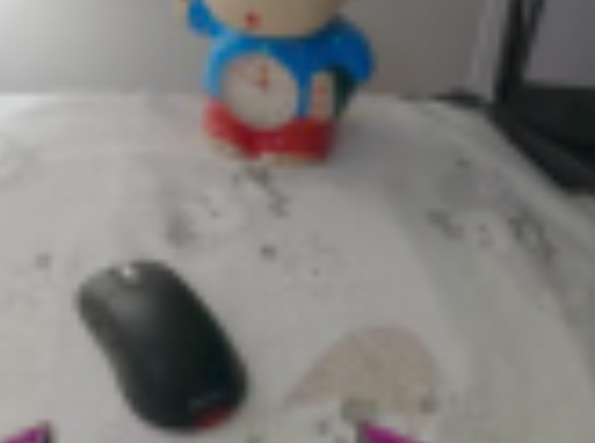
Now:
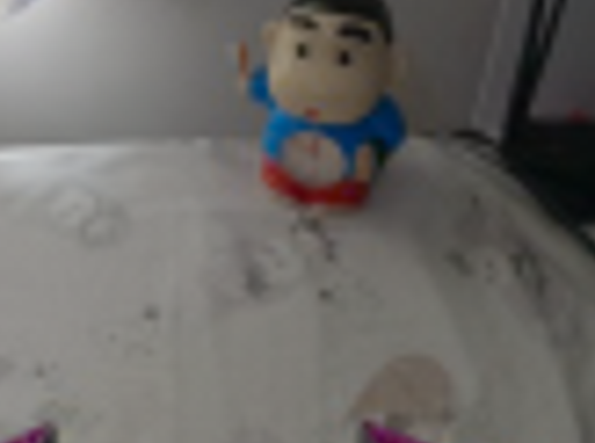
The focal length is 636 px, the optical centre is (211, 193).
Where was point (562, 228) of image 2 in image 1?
[570, 194]
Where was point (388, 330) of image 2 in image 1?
[349, 294]
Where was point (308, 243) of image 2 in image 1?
[252, 194]
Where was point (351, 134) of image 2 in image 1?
[304, 55]
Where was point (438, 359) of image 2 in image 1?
[417, 332]
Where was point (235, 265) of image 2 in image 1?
[158, 213]
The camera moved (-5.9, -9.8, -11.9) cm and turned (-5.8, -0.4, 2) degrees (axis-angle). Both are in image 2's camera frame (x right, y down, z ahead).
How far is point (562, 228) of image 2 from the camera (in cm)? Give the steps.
Same point in image 1: (570, 194)
Lens distortion: too large to triangulate
Depth ≈ 62.1 cm
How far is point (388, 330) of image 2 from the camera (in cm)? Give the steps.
Same point in image 1: (349, 294)
Lens distortion: too large to triangulate
Depth ≈ 53.4 cm
